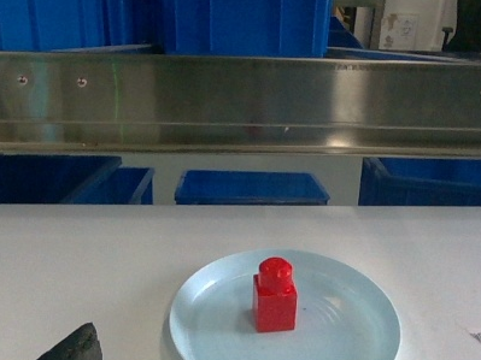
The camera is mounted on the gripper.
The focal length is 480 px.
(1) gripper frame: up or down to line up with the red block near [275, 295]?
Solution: Down.
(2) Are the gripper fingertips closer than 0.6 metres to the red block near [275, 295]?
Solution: Yes.
